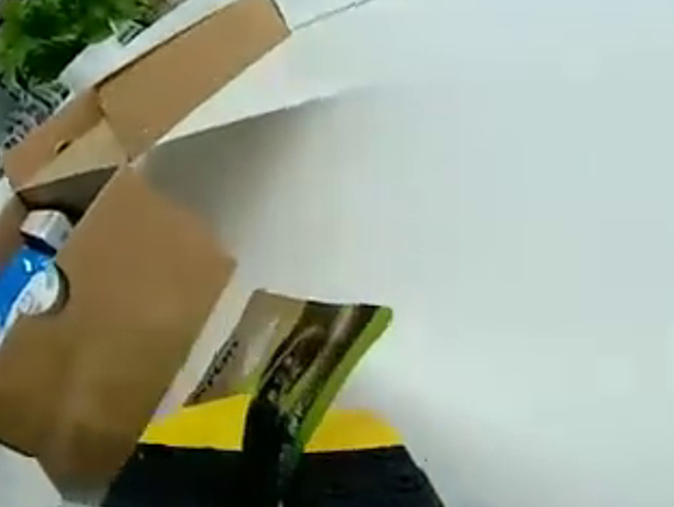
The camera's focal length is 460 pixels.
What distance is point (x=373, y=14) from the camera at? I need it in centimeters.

It's about 40.4 centimeters away.

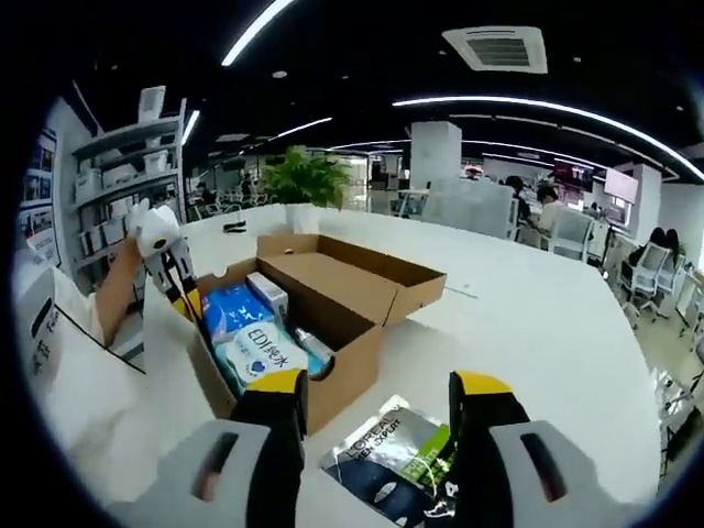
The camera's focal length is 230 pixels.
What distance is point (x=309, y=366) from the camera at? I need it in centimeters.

It's about 21.0 centimeters away.

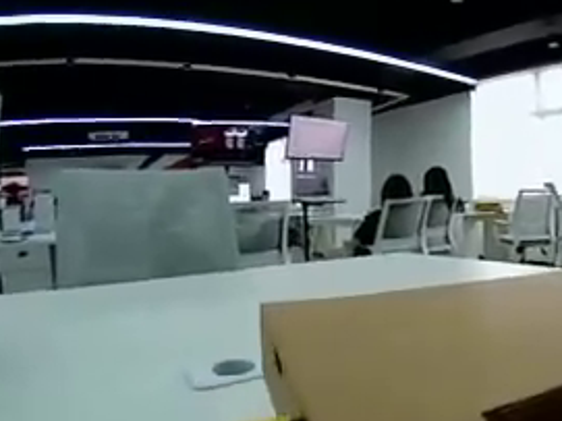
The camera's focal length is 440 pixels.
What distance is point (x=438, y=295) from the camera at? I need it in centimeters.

It's about 21.8 centimeters away.

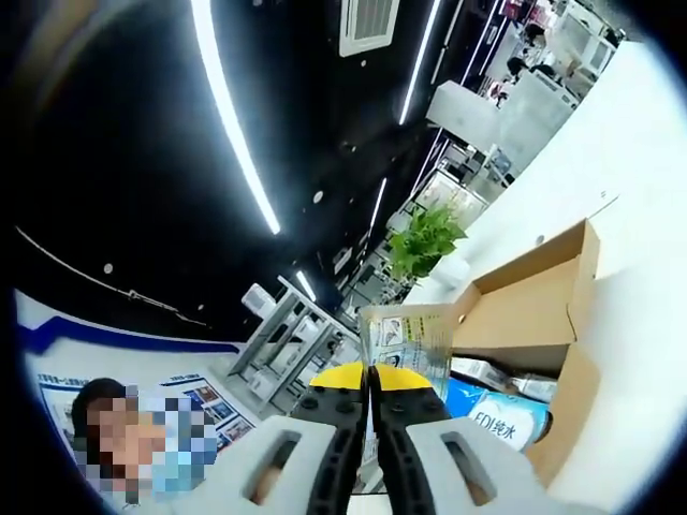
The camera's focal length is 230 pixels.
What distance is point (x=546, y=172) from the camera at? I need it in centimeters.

It's about 45.1 centimeters away.

